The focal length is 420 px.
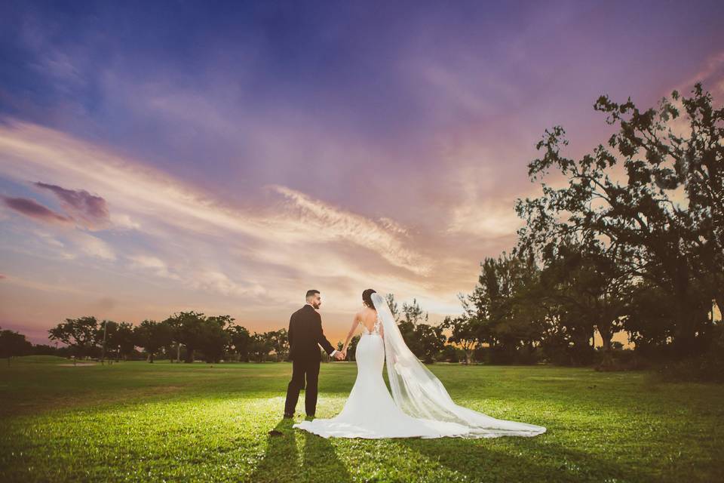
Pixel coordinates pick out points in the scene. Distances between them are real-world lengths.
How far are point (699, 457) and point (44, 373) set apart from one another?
37.4 m

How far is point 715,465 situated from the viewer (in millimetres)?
6004

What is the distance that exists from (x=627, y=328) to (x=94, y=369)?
6110cm

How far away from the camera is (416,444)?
7160 mm

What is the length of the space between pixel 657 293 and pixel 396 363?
4716 centimetres

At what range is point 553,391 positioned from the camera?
1789cm

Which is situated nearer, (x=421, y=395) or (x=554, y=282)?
(x=421, y=395)

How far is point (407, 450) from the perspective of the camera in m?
6.78

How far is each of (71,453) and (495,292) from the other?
75.4 m

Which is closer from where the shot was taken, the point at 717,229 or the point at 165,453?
the point at 165,453

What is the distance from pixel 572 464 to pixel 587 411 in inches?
255

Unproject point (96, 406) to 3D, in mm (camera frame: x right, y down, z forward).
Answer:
(-7532, 4669, 11930)

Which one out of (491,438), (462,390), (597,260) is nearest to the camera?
(491,438)

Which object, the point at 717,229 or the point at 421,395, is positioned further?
the point at 717,229

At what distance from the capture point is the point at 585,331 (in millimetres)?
57344

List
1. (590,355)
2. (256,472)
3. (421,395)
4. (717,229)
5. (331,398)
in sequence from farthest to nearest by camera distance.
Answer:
1. (590,355)
2. (717,229)
3. (331,398)
4. (421,395)
5. (256,472)

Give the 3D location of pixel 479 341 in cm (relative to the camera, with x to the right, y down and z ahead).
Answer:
(2094, 1784, 7519)

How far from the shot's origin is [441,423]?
8.52 metres

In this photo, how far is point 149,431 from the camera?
26.4ft

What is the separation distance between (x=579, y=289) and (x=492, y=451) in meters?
30.6

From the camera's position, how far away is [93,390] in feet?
56.7

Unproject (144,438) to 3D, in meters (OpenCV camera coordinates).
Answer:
(-3.82, 3.47, 7.40)

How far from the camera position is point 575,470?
5.64 m
